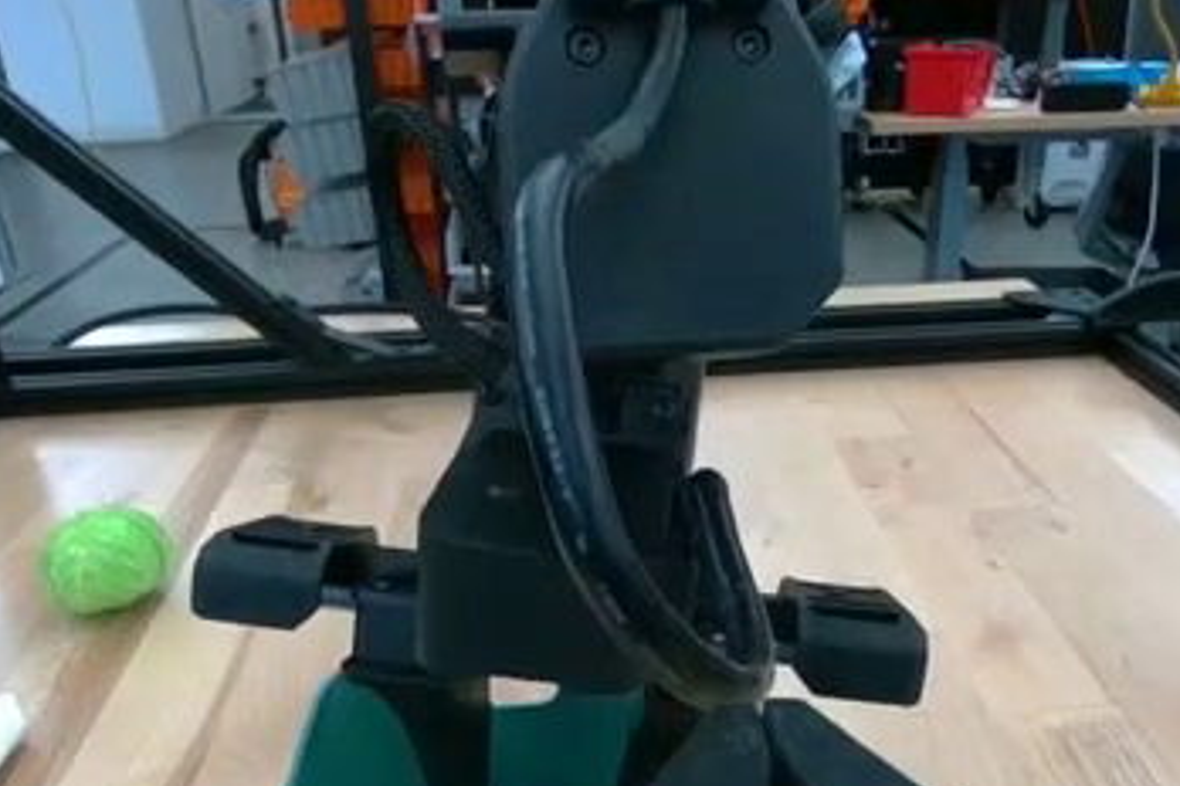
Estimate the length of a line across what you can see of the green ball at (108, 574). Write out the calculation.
Physical size: about 4.5 cm
Endpoints: (108, 506), (108, 611)
Apparent size = 611 - 506 = 105 px
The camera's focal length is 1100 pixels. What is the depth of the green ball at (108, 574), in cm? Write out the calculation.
Distance from the camera = focal length * physical size / apparent size = 1100 * 4.5 / 105 = 47.1 cm
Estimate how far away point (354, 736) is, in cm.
30.4
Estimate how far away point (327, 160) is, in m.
2.525
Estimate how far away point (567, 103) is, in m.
0.187
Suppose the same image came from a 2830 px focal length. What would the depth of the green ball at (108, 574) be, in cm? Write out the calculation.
Distance from the camera = focal length * physical size / apparent size = 2830 * 4.5 / 105 = 121.3 cm
